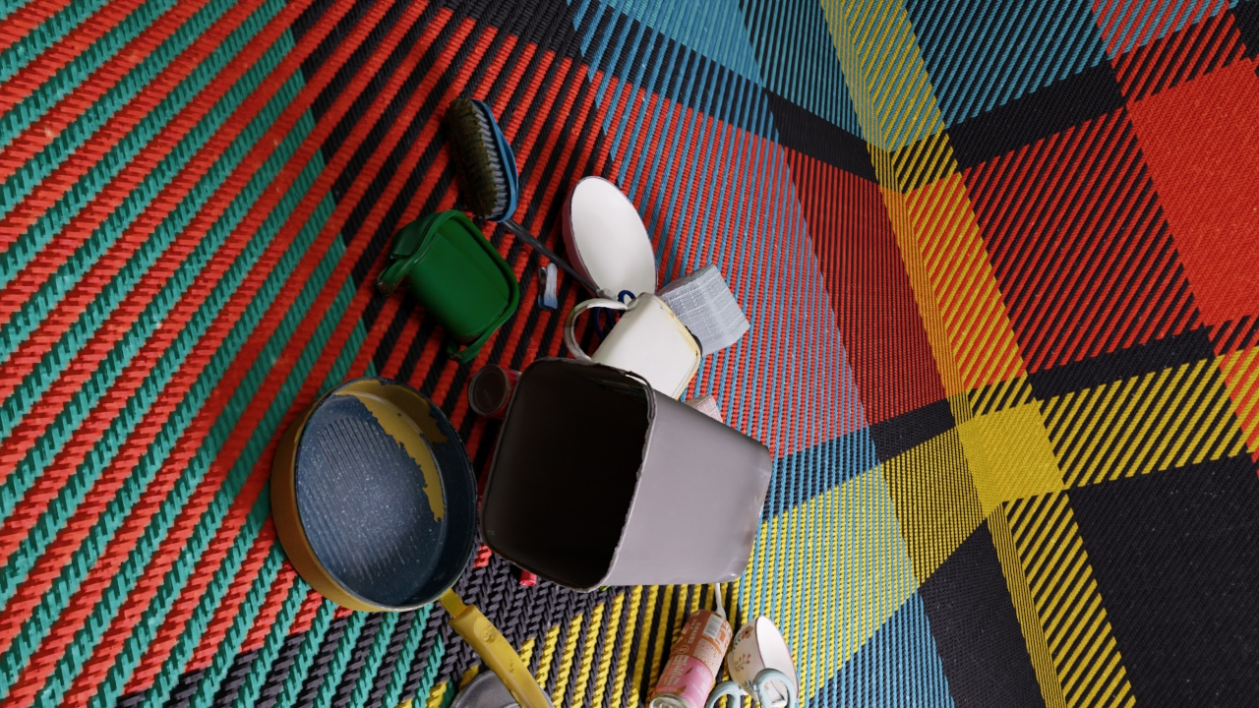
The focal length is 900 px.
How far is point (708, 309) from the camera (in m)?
1.27
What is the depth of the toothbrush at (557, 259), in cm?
106.9
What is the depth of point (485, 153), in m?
0.99
